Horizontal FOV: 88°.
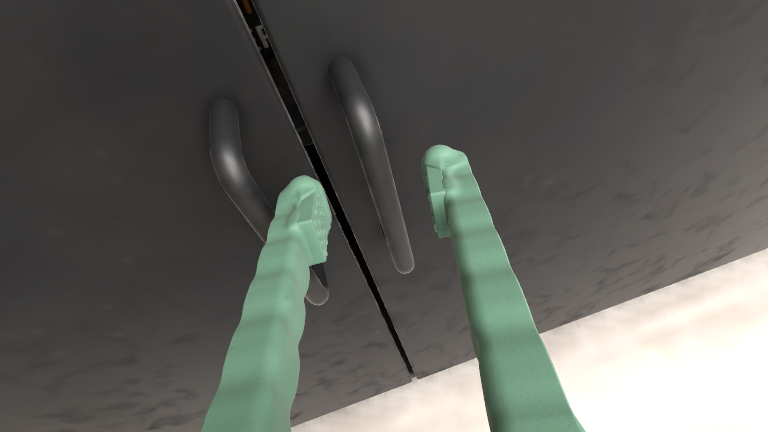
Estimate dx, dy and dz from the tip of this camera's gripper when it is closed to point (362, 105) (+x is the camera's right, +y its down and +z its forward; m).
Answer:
(-0.005, -0.032, -0.015)

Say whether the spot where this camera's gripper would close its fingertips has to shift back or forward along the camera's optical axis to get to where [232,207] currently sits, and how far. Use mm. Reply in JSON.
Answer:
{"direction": "forward", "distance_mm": 52}

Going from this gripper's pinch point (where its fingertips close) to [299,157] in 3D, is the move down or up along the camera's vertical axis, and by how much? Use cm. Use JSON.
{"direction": "up", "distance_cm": 2.0}

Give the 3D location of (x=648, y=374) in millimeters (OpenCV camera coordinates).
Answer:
(348, 208, 528)

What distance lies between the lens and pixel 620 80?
239mm

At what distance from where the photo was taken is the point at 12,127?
0.161 m

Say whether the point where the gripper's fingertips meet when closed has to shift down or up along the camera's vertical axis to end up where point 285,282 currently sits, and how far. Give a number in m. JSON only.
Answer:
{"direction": "down", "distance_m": 0.029}

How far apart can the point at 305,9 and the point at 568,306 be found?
0.476 meters

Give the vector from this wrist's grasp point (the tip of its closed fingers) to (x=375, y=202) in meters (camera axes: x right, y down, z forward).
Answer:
(0.000, 0.005, 0.019)

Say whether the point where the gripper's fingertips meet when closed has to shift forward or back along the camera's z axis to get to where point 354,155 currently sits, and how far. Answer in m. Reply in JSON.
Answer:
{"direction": "forward", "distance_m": 0.050}

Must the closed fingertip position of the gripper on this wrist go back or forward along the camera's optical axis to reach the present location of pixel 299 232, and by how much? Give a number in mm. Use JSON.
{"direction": "back", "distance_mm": 35}

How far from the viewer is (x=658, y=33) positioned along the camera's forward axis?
8.71 inches

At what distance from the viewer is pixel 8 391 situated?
0.293m

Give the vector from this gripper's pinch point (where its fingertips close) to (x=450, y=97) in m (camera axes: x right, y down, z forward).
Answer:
(0.039, -0.051, 0.039)

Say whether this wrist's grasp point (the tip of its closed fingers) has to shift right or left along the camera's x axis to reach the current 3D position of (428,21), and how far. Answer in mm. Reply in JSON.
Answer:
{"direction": "right", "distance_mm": 24}

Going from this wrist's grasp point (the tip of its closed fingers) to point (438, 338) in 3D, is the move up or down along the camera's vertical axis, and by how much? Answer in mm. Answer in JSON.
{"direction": "down", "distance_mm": 151}

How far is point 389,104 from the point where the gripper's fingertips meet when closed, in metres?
0.056

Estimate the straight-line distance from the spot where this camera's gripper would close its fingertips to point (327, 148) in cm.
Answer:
5.4

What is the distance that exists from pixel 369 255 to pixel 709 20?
248 mm

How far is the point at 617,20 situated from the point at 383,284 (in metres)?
0.236
